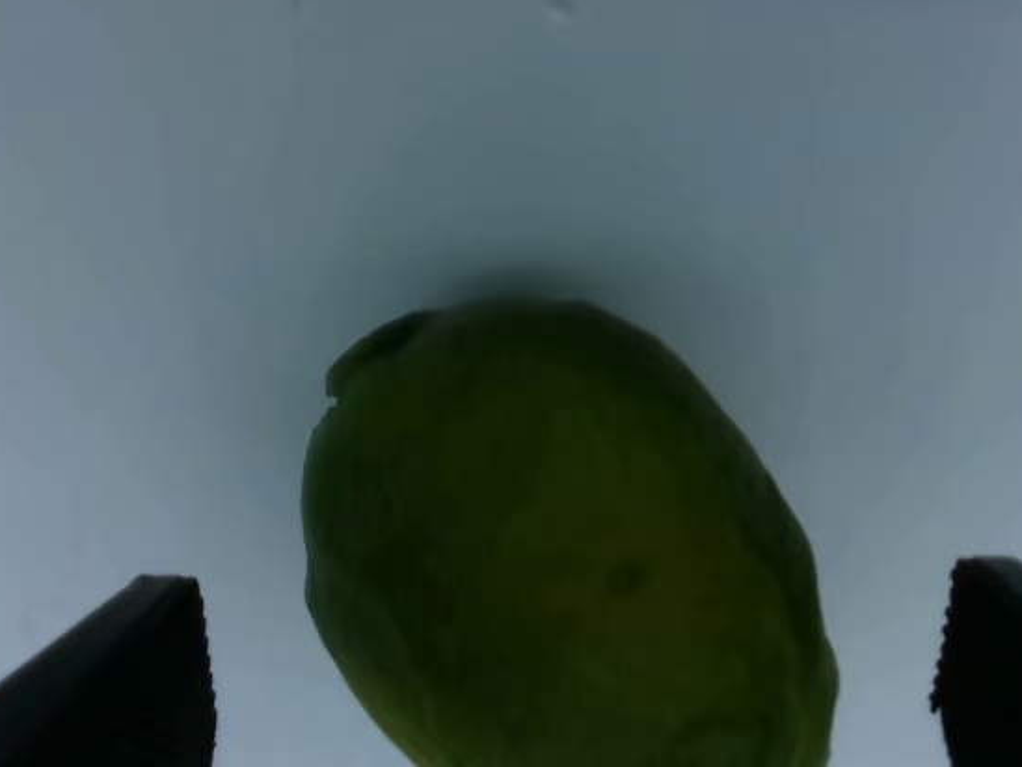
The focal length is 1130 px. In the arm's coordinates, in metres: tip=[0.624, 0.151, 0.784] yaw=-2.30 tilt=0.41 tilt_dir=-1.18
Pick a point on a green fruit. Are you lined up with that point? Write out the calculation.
Green fruit: at (561, 576)
Spot straight below the gripper: (582, 601)
Error right in the picture ≈ -0.004 m
Error up in the picture ≈ 0.004 m
Picture right, in the arm's axes = (cos(yaw), sin(yaw)) = (cos(-2.30), sin(-2.30)) = (-0.666, -0.746)
Picture up, in the arm's axes = (-sin(yaw), cos(yaw)) = (0.746, -0.666)
Move = error right · picture right + error up · picture up = -0.004 · (-0.666, -0.746) + 0.004 · (0.746, -0.666) = (0.006, 0.000) m
Goal = tip + move = (0.624, 0.151) + (0.006, 0.000) = (0.630, 0.151) m
Distance to move = √(0.006² + 0.000²) = 0.006 m
Lined up (within 0.02 m)? 0.006 < 0.02, so yes
